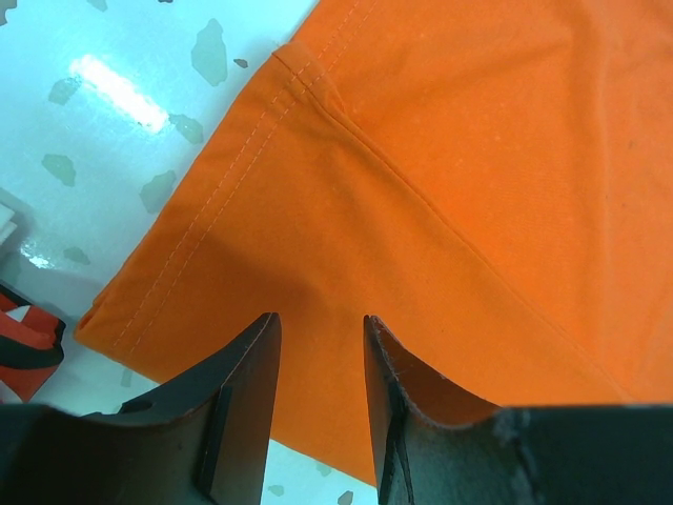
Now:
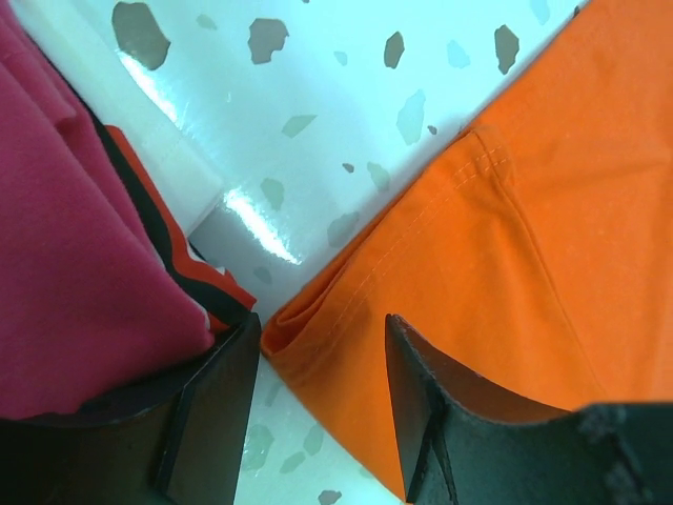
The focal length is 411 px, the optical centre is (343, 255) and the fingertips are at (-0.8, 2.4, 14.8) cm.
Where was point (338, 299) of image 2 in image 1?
[152, 264]
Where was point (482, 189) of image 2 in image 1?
[307, 117]
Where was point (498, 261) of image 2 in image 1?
[357, 192]
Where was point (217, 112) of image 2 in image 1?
out of view
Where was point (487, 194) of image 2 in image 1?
[314, 121]
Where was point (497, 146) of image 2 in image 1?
[305, 64]
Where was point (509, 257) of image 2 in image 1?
[368, 185]
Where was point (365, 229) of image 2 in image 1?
[176, 188]
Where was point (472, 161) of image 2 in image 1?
[284, 88]
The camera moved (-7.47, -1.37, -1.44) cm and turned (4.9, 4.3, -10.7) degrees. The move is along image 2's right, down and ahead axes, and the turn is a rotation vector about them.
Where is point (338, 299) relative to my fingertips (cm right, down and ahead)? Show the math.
Same point in image 1: (152, 264)
Lens distortion: small
Without the rotation = (152, 264) rotated by (-4.9, -4.3, 10.7) degrees = (111, 260)
Parallax in x = 111 - 338 = -227 px
Pixels from centre = 111 - 343 = -232 px
Depth = (focal length * move right - pixels from centre * move ahead) / parallax = (411 * (-7.47) - (-232) * (-1.44)) / (-227) = (-3070.17 - 334.08) / (-227) = -3404.25 / (-227) = 15.0 cm
Right of the camera = (x - centre x) * depth / focal length = (338 - 343) * 15.0 / 411 = -0.2 cm
Down from the camera = (y - centre y) * depth / focal length = (299 - 255) * 15.0 / 411 = 1.6 cm
Offset = (right, down, depth) - fingertips = (-0.2, 1.6, 15.0) - (-0.8, 2.4, 14.8) = (0.6, -0.8, 0.2) cm
Would closing now pinch that exact spot? maybe
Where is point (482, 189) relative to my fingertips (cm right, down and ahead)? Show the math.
Same point in image 1: (307, 117)
Lens distortion: small
Without the rotation = (307, 117) rotated by (-4.9, -4.3, 10.7) degrees = (300, 147)
Parallax in x = 300 - 482 = -182 px
Pixels from centre = 300 - 343 = -43 px
Depth = (focal length * move right - pixels from centre * move ahead) / parallax = (411 * (-7.47) - (-43) * (-1.44)) / (-182) = (-3070.17 - 61.92) / (-182) = -3132.09 / (-182) = 17.2 cm
Right of the camera = (x - centre x) * depth / focal length = (482 - 343) * 17.2 / 411 = 5.8 cm
Down from the camera = (y - centre y) * depth / focal length = (189 - 255) * 17.2 / 411 = -2.8 cm
Offset = (right, down, depth) - fingertips = (5.8, -2.8, 17.2) - (-0.8, 2.4, 14.8) = (6.6, -5.2, 2.4) cm
Would closing now pinch that exact spot? no
